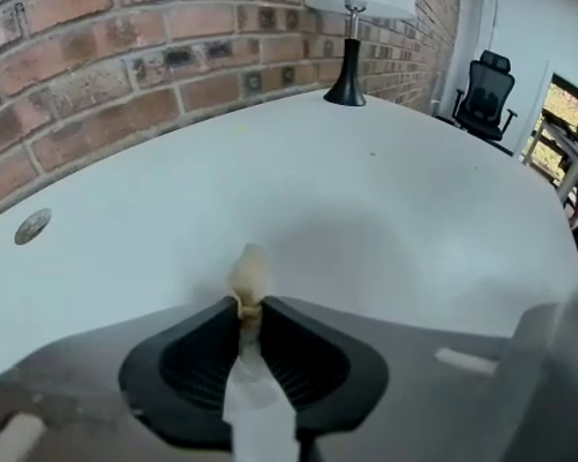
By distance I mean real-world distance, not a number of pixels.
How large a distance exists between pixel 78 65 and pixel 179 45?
0.149m

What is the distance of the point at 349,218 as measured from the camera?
0.600 ft

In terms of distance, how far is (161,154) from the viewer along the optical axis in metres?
0.227

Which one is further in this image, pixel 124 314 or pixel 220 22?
pixel 220 22

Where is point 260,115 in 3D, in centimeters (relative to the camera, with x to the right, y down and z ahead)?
(-4.5, -20.7, 32.4)

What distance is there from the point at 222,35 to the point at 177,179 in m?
0.265

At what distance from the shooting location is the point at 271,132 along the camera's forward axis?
0.280 meters

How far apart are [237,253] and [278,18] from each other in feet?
1.438

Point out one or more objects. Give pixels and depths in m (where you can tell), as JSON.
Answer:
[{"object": "crumpled tissue", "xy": [247, 278]}, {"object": "white table", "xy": [399, 208], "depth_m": 0.197}]

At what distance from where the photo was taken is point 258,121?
1.001 feet

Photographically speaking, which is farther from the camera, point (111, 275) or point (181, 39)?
point (181, 39)

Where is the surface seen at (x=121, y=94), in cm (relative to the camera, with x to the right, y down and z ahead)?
(-22.8, -18.6, 18.1)

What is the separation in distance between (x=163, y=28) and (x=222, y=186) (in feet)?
0.836

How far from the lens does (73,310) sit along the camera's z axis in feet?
0.316

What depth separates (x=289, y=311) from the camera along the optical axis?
9.8cm

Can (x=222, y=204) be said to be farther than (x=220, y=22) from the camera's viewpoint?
No

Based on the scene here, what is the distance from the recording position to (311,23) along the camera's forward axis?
322 millimetres

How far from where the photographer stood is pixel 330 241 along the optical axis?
16.6 centimetres
